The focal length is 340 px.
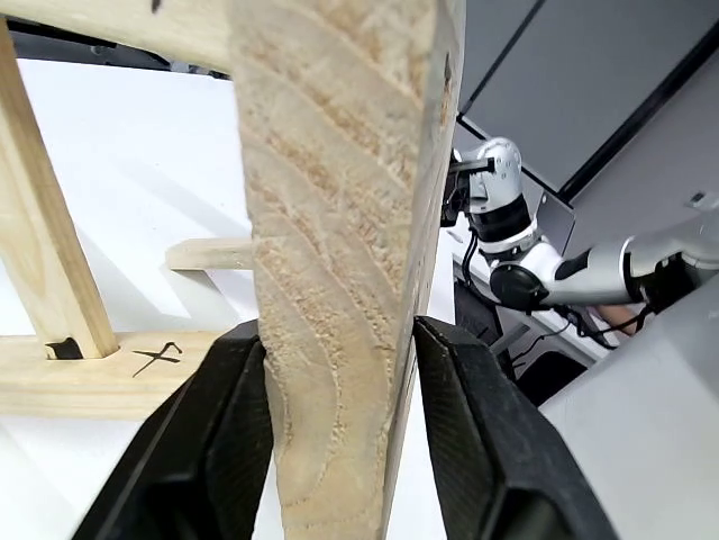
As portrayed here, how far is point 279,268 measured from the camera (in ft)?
0.220

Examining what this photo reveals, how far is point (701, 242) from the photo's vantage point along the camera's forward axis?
0.306m

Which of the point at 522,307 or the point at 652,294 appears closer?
the point at 652,294

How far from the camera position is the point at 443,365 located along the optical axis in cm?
7.3

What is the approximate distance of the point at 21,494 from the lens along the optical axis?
16.0cm

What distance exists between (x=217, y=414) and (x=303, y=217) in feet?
0.125

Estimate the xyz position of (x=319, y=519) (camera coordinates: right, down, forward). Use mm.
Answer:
(-11, 60, 91)

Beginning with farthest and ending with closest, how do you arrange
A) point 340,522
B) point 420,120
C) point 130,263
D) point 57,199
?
point 130,263, point 57,199, point 340,522, point 420,120

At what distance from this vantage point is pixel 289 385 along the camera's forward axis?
0.077 metres

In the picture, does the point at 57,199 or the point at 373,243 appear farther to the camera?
the point at 57,199

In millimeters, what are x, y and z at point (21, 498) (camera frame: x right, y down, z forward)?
(-163, 98, 159)

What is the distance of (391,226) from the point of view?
0.062 metres

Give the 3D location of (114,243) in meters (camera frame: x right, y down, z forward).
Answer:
(-0.216, -0.045, 0.301)

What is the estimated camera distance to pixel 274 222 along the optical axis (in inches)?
2.53

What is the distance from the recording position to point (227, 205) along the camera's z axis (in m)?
0.442

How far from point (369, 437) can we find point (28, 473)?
0.651 ft

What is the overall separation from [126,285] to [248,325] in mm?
254

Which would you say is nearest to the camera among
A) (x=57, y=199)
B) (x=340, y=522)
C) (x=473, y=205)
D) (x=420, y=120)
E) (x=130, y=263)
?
(x=420, y=120)

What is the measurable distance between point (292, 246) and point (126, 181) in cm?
40.0

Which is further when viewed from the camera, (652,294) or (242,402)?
(652,294)

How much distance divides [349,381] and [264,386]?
2.0cm

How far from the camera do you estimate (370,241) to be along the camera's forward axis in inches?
2.50

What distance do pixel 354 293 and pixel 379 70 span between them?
0.038 meters
